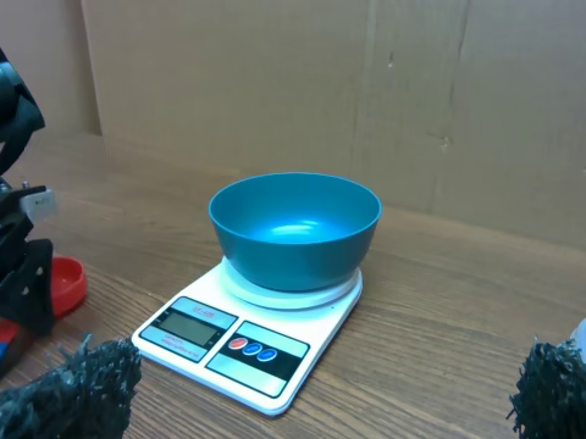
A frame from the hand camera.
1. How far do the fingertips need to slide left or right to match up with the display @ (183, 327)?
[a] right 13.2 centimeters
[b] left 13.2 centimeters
[b]
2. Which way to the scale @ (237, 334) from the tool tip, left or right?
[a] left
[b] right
[a]
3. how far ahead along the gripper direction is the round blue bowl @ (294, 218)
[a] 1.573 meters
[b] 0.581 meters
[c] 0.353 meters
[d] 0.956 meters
[c]
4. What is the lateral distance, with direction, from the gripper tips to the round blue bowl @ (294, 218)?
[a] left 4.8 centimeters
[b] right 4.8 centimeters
[a]
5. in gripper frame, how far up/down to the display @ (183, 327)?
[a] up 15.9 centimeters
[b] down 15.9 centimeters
[b]
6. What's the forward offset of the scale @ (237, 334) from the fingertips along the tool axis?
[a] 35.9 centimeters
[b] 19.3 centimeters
[b]
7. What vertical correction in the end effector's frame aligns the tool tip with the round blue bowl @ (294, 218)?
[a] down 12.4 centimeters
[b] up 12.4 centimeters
[a]
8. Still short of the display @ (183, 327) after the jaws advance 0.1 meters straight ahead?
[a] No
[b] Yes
[b]
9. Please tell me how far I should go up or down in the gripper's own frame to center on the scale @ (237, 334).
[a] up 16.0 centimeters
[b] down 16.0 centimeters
[b]
